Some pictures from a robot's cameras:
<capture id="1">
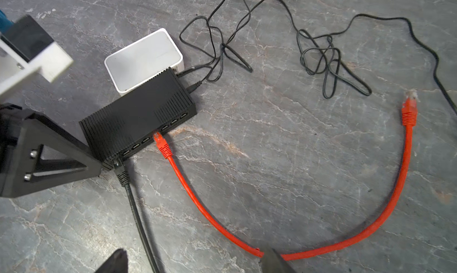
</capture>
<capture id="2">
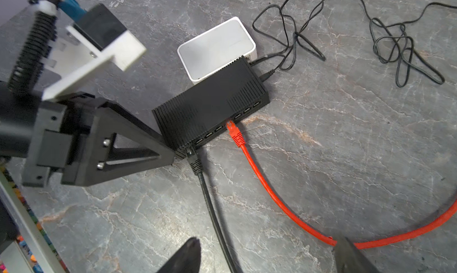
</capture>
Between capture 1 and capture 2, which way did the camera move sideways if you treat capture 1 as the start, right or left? left
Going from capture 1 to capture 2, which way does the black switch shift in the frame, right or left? right
